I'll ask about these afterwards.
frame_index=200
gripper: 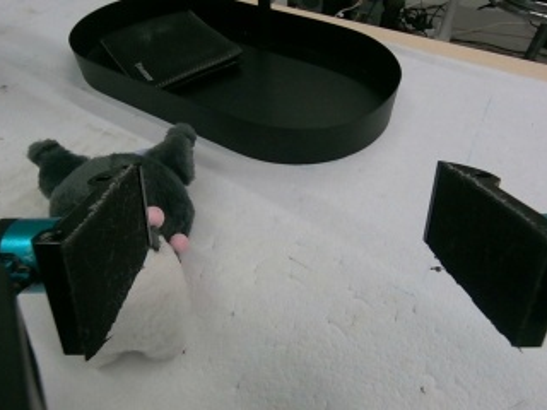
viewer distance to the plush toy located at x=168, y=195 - 17 cm.
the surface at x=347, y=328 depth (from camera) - 17 cm.
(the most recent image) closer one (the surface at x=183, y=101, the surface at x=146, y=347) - The surface at x=146, y=347.
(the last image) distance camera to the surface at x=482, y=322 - 18 cm.
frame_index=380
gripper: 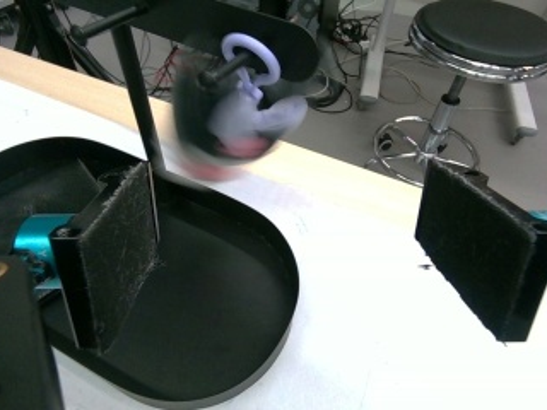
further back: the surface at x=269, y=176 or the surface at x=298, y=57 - The surface at x=269, y=176.
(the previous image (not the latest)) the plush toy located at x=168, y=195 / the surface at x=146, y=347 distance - 7 cm.
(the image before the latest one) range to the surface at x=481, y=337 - 17 cm.
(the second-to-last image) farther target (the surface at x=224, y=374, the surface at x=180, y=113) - The surface at x=180, y=113.
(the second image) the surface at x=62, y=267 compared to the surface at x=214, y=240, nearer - The surface at x=62, y=267.
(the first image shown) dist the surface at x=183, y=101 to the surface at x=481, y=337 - 22 cm.
